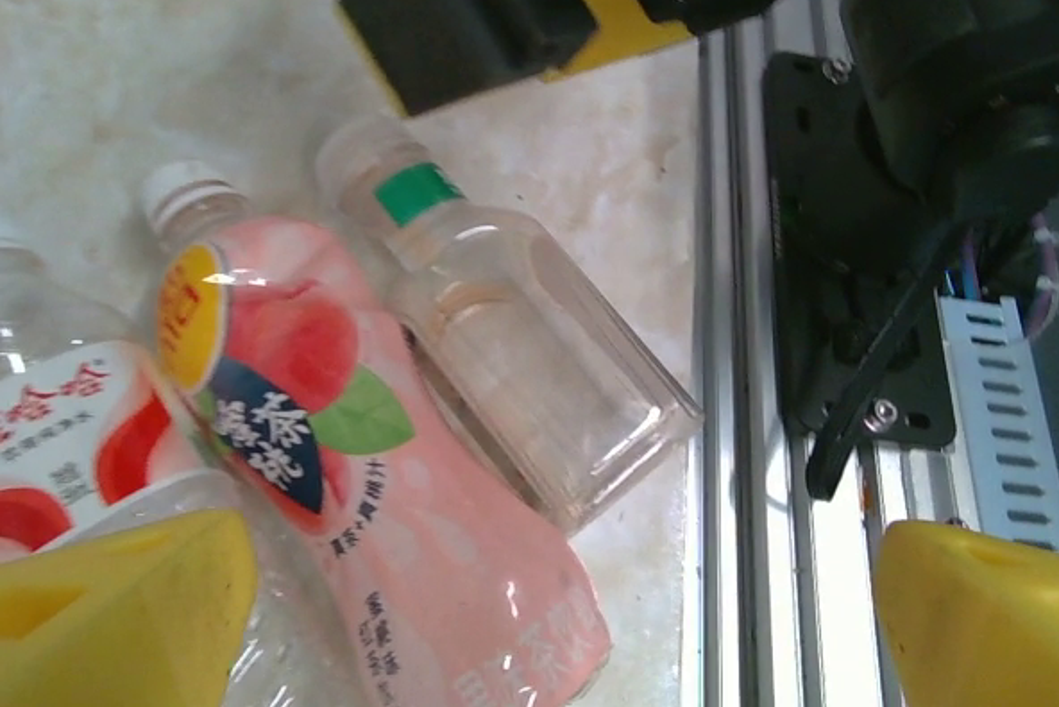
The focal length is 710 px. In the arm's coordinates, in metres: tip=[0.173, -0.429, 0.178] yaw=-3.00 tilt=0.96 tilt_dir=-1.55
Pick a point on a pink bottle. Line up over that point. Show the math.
Pink bottle: pixel (471, 614)
Where the gripper would land: (504, 607)
Error right in the image ~ -0.008 m
Error up in the image ~ -0.002 m
Image right, in the arm's axes = (cos(yaw), sin(yaw)) = (cos(-3.00), sin(-3.00)) = (-0.990, -0.141)
Image up, in the arm's axes = (-sin(yaw), cos(yaw)) = (0.141, -0.990)
Move = error right * image right + error up * image up = -0.008 * (-0.990, -0.141) + (-0.002) * (0.141, -0.990) = (0.008, 0.003) m
Target = tip + move = (0.173, -0.429) + (0.008, 0.003) = (0.181, -0.426) m
Length of the move = sqrt(0.008**2 + 0.003**2) = 0.009 m
Lined up before moving (within 0.02 m)? 0.009 < 0.02, so yes
